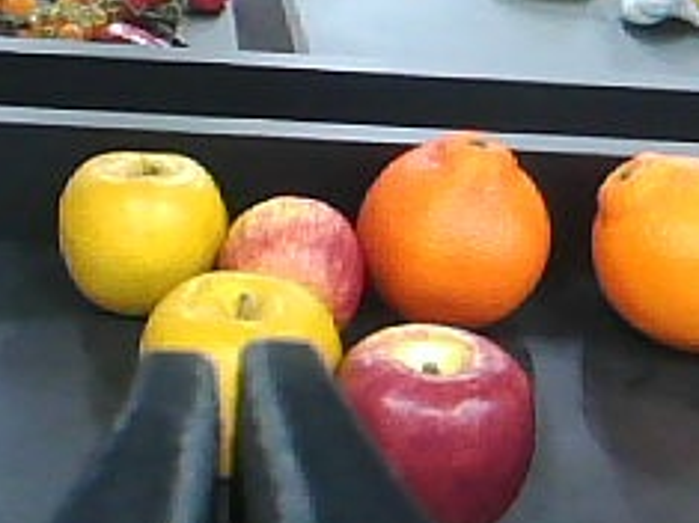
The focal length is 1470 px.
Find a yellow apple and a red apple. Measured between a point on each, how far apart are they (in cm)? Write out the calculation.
Yellow apple: pixel (239, 313), depth: about 59.5 cm
Red apple: pixel (435, 426), depth: about 54.3 cm
Offset across the image: about 7.9 cm
Depth offset = 59.5 - 54.3 = 5.2 cm
Distance = sqrt(offset across the image^2 + depth offset^2) = sqrt(7.9^2 + 5.2^2) = 9.5 cm
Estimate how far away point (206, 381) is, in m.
0.112
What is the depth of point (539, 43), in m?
1.169
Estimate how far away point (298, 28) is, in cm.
104.4
